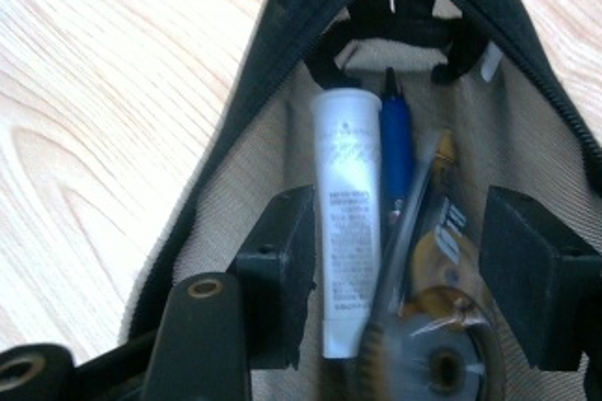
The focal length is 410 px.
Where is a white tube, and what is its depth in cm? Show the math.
Position in the image: (345, 209)
Edges: (346, 86), (346, 359)
Apparent size = 359 - 86 = 273 px
Real size: about 9.1 cm
Distance from the camera = focal length * real size / apparent size = 410 * 9.1 / 273 = 13.7 cm
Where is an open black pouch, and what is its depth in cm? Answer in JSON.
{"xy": [246, 118], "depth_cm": 9.6}
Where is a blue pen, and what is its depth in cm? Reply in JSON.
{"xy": [394, 146], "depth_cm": 15.1}
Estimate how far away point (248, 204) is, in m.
0.153
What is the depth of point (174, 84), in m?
0.176
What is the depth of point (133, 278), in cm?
15.7
